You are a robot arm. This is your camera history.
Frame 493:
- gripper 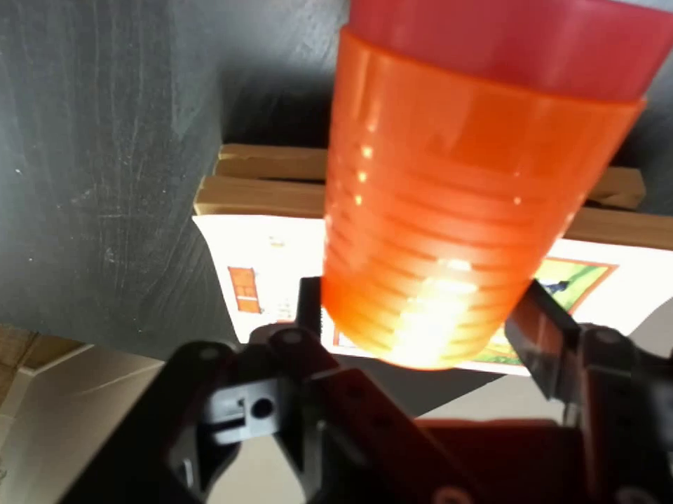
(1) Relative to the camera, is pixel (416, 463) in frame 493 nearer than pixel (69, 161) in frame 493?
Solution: Yes.
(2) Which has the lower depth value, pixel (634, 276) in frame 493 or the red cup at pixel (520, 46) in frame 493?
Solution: red cup at pixel (520, 46) in frame 493
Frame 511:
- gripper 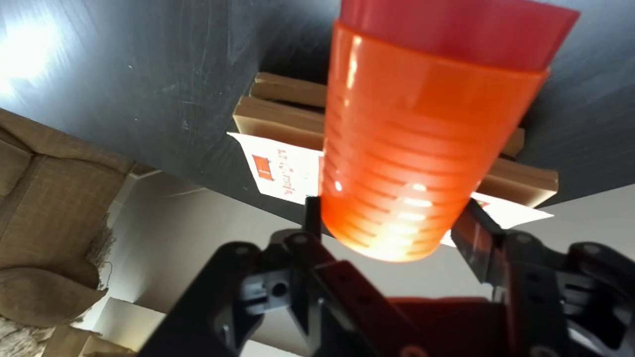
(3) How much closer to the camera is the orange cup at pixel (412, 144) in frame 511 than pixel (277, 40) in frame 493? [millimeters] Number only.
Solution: 75
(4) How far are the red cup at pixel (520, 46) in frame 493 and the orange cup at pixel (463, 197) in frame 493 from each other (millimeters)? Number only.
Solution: 30
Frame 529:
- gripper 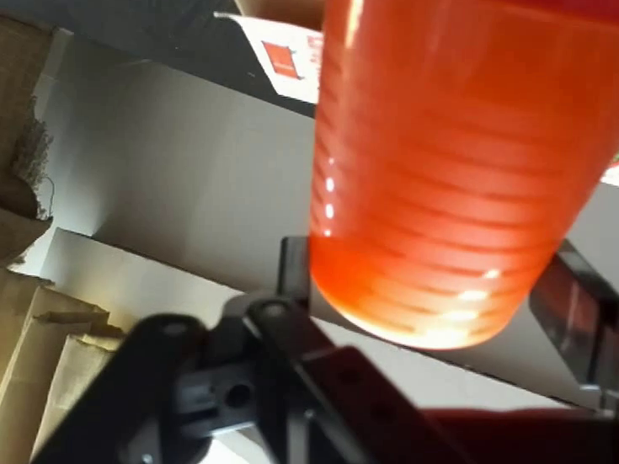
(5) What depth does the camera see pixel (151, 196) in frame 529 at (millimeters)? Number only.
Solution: 1167
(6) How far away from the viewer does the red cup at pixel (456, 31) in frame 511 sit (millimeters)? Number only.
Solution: 87
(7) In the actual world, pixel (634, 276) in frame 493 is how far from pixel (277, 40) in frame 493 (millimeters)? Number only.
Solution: 157
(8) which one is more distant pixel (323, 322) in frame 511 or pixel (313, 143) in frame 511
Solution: pixel (313, 143) in frame 511
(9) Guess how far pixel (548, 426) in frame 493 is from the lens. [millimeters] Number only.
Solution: 96
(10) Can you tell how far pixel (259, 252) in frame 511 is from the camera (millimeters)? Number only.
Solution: 117
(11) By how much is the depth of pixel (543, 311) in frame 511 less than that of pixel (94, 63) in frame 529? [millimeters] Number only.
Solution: 1572
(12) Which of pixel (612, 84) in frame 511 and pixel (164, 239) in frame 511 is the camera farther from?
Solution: pixel (164, 239) in frame 511
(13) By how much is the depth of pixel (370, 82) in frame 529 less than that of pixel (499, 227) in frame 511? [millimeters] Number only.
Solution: 24
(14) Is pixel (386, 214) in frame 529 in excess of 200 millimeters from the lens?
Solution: No.
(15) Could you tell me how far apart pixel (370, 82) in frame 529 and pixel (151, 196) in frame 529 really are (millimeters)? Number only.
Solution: 1105
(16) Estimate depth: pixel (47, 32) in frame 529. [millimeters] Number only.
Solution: 1099
